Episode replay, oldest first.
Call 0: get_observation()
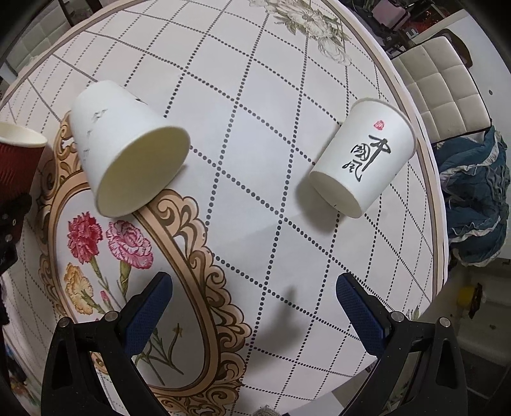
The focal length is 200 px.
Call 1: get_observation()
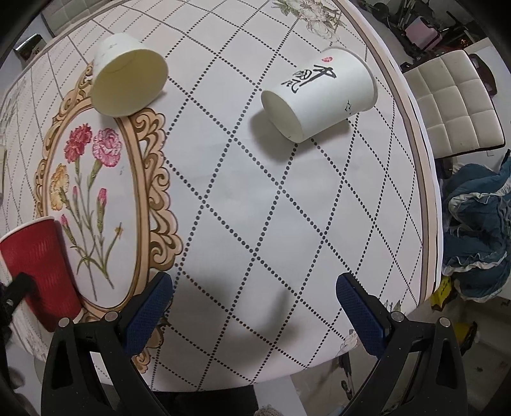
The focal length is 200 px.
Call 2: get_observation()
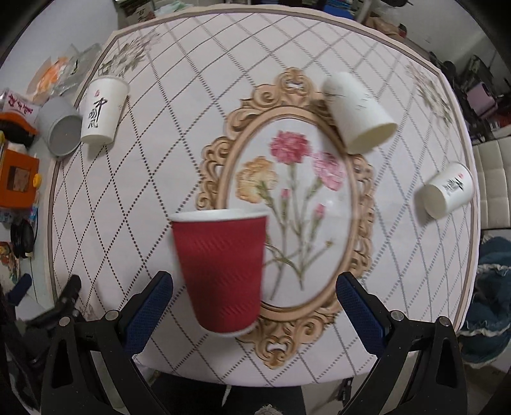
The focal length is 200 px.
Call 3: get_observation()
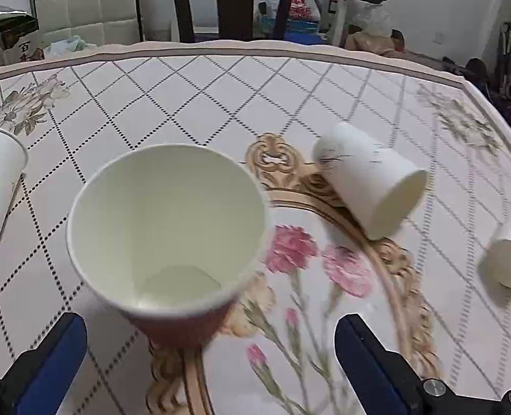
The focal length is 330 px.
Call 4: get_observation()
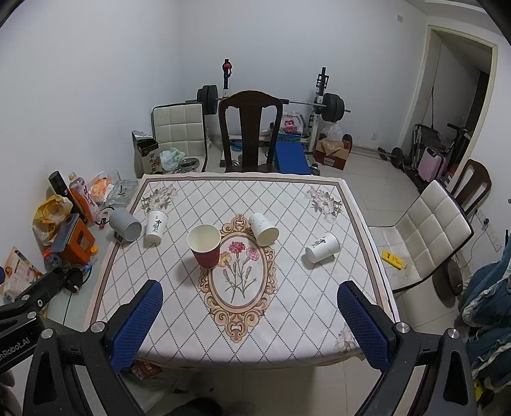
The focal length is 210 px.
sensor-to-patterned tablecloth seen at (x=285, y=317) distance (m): 0.482
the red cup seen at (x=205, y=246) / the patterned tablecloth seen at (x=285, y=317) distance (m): 0.276
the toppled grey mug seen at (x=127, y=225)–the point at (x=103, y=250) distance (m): 0.155
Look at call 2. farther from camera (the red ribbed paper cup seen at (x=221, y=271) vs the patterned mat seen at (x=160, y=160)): patterned mat
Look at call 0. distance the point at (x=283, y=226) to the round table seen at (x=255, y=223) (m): 0.024
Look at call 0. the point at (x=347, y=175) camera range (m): 0.120
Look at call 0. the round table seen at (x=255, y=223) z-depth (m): 0.160
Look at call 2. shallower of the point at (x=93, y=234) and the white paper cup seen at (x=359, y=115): white paper cup seen at (x=359, y=115)
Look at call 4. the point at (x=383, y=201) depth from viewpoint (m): 2.004
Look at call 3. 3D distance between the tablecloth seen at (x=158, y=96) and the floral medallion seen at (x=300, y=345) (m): 0.317
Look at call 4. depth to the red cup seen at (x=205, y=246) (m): 0.517
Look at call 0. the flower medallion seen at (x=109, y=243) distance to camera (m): 0.134
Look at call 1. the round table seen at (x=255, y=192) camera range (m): 0.172
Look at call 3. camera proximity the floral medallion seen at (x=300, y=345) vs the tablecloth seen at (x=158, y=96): floral medallion
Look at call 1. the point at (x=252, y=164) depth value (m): 0.171
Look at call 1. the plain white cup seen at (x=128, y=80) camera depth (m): 0.109
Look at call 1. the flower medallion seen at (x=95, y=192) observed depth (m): 0.150
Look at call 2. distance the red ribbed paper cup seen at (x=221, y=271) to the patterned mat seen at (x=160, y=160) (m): 0.165
